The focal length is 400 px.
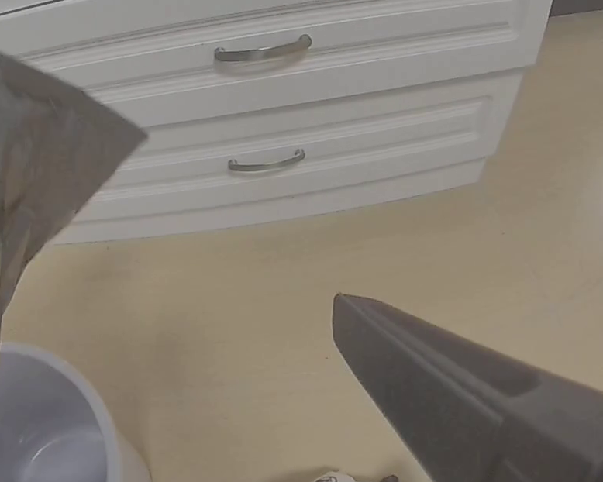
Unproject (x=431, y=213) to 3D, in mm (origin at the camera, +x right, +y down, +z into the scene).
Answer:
(227, -40, 743)

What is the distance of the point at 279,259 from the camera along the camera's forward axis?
67.9 centimetres

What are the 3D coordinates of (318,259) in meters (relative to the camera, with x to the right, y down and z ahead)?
(0.027, 0.030, 0.681)

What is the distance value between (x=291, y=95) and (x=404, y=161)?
25.0cm

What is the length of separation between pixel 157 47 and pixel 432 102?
1.265ft

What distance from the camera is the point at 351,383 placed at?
574 millimetres

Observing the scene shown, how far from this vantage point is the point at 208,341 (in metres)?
0.59

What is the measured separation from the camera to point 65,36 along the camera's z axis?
0.33m

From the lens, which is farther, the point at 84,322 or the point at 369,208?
the point at 369,208

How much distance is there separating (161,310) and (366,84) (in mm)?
433

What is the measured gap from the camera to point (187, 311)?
61.3 centimetres

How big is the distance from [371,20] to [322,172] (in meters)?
0.25

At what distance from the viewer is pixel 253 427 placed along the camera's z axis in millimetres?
530

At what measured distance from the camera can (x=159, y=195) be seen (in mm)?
582

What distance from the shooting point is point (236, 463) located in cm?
50.3

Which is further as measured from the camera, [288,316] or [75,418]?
[288,316]

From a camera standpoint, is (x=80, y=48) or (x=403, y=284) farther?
(x=403, y=284)

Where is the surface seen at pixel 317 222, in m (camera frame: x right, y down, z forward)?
(0.027, -0.030, 0.721)

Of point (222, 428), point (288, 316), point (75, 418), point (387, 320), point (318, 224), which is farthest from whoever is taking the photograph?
point (318, 224)

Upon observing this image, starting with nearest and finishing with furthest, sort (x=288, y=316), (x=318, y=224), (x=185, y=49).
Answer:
(x=185, y=49)
(x=288, y=316)
(x=318, y=224)

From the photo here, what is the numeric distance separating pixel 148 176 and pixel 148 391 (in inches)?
11.94

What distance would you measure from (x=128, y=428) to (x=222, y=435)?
122 mm

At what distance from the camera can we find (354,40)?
1.421 feet
